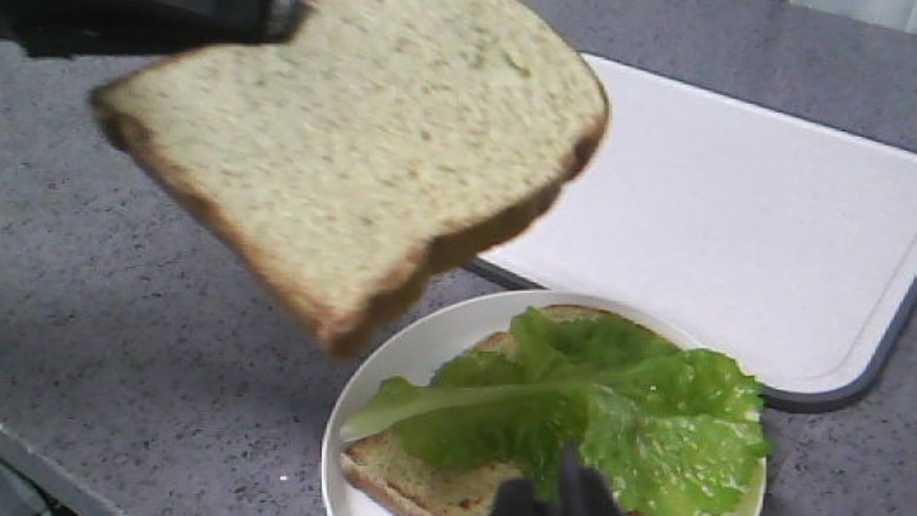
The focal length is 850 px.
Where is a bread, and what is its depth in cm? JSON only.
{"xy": [364, 153], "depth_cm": 25.7}
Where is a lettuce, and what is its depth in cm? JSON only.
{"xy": [660, 414], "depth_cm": 34.7}
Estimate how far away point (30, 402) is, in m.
0.400
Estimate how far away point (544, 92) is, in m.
0.276
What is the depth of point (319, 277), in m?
0.240
